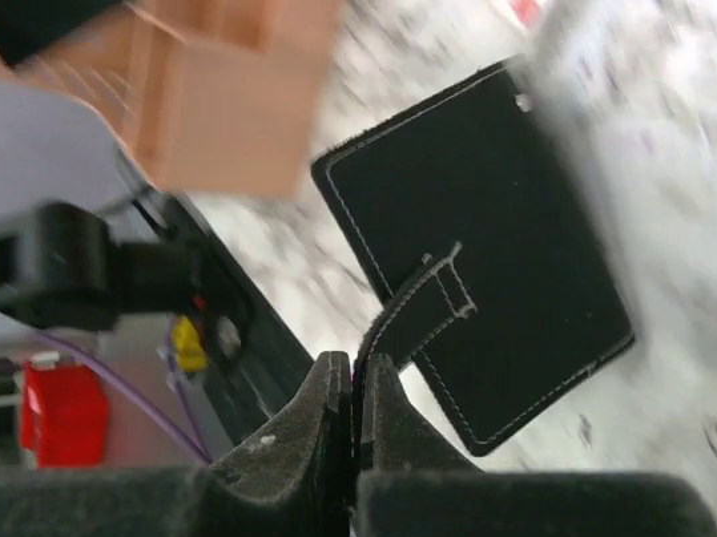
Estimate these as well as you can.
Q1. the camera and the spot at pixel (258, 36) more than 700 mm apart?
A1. No

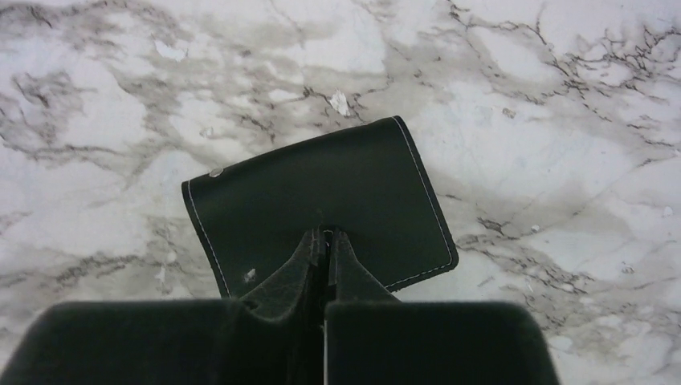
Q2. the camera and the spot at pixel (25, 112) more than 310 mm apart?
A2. No

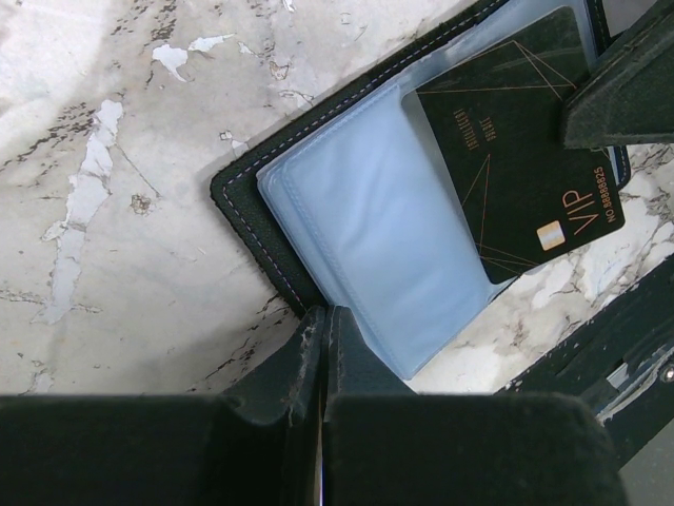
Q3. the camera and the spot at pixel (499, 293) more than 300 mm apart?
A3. No

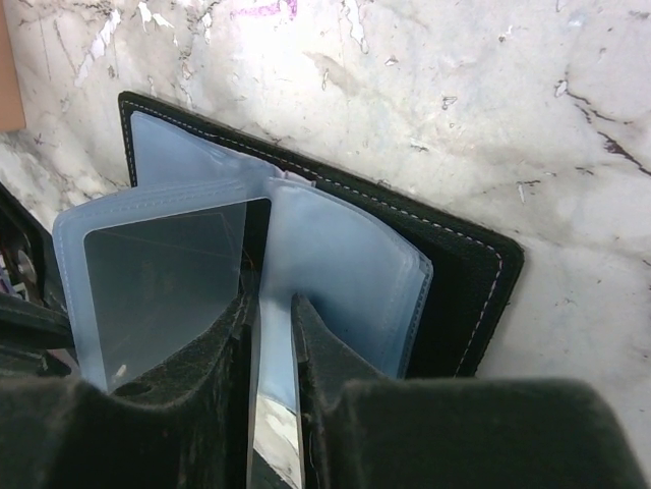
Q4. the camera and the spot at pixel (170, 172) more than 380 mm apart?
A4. No

